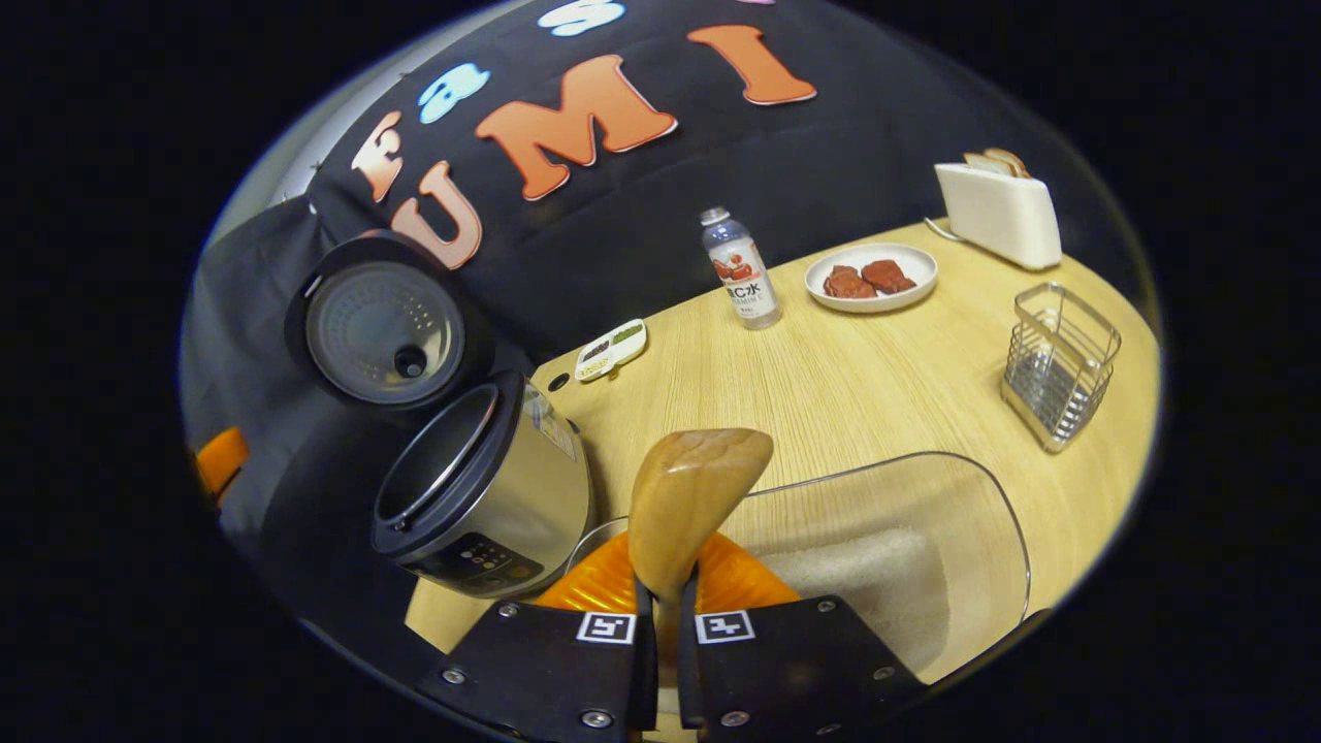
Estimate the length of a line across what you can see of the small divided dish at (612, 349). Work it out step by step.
True span ≈ 16.6 cm
Edge pixels: (574, 372), (647, 330)
Span in the image = √((647 - 574)² + (372 - 330)²) = 84 px
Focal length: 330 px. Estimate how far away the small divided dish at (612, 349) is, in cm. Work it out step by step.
Depth = focal length × true span / span in the image = 330 × 16.6 / 84 = 65.2 cm
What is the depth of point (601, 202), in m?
0.567
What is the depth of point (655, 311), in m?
0.735
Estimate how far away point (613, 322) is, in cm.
76.5
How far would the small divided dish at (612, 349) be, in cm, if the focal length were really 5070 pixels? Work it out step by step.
Depth = focal length × true span / span in the image = 5070 × 16.6 / 84 = 1001.9 cm
